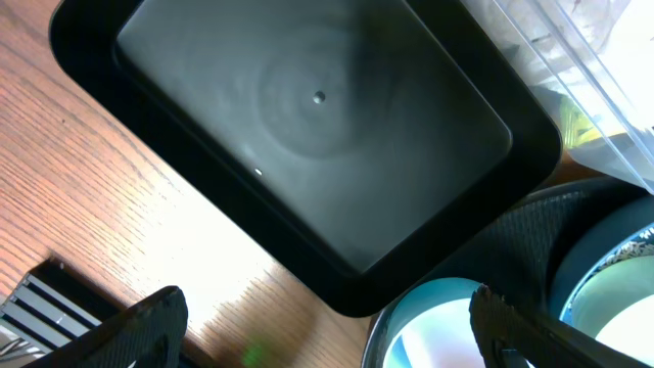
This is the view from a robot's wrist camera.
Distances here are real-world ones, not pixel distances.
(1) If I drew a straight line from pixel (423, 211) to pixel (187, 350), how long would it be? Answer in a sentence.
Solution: The Euclidean distance from pixel (423, 211) to pixel (187, 350) measures 24.0 cm.
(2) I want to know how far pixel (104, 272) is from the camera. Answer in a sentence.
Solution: The distance from the camera to pixel (104, 272) comes out to 27.3 cm.
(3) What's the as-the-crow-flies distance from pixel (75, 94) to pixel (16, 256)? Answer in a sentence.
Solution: The straight-line distance between pixel (75, 94) and pixel (16, 256) is 14.8 cm.
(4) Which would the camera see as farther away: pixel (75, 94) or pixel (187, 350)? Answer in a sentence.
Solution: For pixel (75, 94) versus pixel (187, 350), the deeper object is pixel (187, 350).
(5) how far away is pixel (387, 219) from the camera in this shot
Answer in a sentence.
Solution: Pixel (387, 219) appears at a camera distance of 25.8 cm.
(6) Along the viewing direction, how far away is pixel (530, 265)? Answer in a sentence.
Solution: Pixel (530, 265) has a depth from the camera of 26.6 cm.
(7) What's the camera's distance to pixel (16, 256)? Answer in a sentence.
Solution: Pixel (16, 256) is at a depth of 26.9 cm.
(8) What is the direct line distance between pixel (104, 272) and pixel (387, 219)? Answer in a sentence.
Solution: The distance of pixel (104, 272) from pixel (387, 219) is about 23.7 cm.
